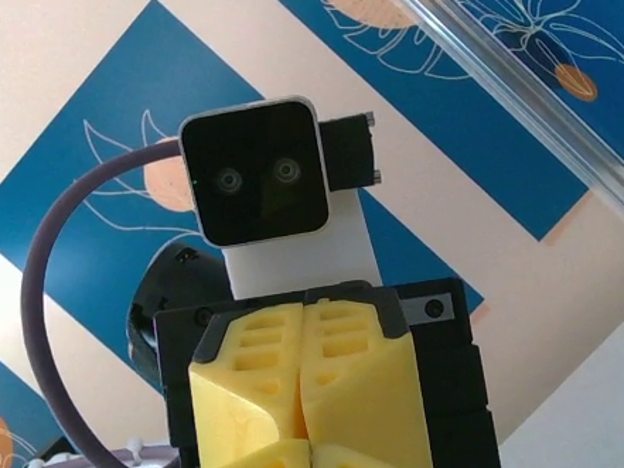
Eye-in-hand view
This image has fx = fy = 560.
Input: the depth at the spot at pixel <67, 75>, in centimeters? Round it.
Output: Somewhere near 78 cm.
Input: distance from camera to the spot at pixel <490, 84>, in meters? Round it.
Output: Approximately 0.75 m.
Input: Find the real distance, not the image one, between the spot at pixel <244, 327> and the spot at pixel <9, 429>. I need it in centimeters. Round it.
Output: I get 83 cm.
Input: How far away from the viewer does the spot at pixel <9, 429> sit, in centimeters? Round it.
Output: It's about 80 cm away.
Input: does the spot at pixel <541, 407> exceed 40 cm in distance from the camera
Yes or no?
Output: yes
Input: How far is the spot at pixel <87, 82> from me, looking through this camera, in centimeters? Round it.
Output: 78 cm, roughly.
